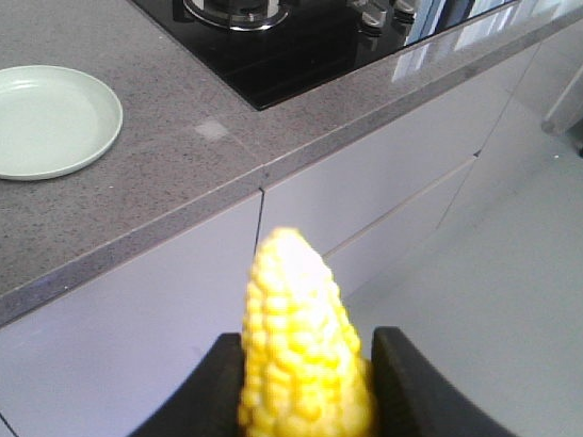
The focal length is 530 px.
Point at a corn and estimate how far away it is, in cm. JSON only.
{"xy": [309, 432], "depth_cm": 8.5}
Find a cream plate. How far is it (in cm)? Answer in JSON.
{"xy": [50, 119], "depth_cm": 65.8}
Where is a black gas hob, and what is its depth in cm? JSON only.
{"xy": [273, 50], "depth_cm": 84.0}
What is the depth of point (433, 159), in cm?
116.0
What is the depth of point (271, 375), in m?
0.09
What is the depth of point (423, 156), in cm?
109.5
